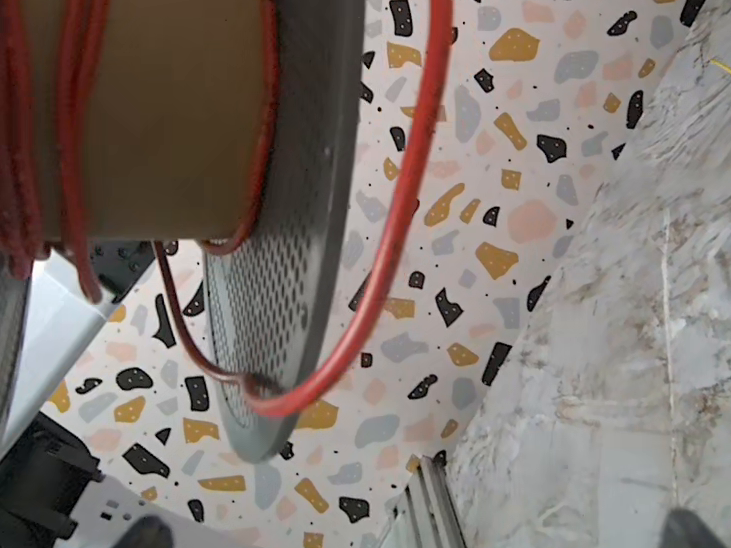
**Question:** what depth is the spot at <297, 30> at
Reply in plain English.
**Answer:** The distance between the lens and the spot at <297, 30> is 0.141 meters.

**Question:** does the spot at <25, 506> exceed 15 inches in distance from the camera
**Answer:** yes

